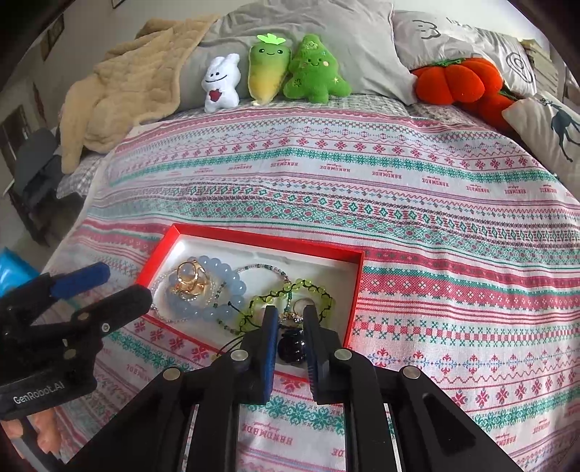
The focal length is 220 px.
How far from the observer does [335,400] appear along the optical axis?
2.61 inches

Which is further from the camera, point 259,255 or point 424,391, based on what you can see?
point 259,255

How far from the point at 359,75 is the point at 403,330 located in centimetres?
63.6

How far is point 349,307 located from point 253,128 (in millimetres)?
349

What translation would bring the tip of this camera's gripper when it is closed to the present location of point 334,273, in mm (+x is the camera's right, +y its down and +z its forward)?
(30, -23, 33)

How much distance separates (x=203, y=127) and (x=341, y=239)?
14.81 inches

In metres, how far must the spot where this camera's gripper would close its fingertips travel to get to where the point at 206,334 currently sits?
0.070

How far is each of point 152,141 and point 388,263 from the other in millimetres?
557

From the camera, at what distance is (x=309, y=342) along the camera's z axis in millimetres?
89

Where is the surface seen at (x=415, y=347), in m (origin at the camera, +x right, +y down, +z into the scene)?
(0.099, 0.073, 0.148)

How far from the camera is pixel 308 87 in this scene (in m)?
0.432

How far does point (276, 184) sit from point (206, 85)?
481mm

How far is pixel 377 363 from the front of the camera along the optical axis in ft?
0.498

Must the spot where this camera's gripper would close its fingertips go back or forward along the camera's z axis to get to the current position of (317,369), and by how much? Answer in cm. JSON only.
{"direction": "back", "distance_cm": 5.6}

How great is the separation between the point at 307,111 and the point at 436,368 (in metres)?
0.422

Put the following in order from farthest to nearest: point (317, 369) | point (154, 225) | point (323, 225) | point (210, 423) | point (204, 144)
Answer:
point (204, 144) → point (154, 225) → point (323, 225) → point (317, 369) → point (210, 423)

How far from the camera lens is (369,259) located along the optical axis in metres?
0.202

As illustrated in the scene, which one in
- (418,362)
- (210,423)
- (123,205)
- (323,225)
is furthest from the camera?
(123,205)

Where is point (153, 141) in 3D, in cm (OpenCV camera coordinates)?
(-33.4, -27.5, 41.4)

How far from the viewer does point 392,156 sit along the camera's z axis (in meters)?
0.277

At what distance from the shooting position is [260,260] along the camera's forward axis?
0.182 meters

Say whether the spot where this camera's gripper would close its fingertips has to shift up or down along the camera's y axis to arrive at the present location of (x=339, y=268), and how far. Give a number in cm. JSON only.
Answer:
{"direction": "up", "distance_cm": 2.7}

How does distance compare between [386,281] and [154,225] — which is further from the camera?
[154,225]

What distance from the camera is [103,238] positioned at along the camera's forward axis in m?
0.280

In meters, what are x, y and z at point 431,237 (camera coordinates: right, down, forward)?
(0.153, -0.020, 0.208)

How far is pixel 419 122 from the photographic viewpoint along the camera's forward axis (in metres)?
0.300
